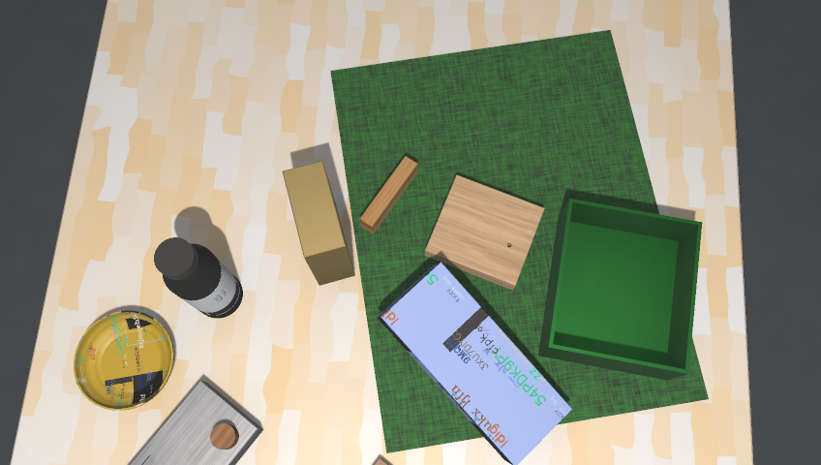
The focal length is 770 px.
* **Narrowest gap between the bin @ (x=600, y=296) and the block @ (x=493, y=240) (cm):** 1.6
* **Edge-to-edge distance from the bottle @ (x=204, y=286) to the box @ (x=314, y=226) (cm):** 6.9
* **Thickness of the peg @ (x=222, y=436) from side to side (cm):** 2.1
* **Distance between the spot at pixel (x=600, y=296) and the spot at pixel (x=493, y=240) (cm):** 11.1
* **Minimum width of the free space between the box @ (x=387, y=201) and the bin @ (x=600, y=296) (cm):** 14.0
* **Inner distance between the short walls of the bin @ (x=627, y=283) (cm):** 12.7
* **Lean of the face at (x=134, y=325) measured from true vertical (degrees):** 56
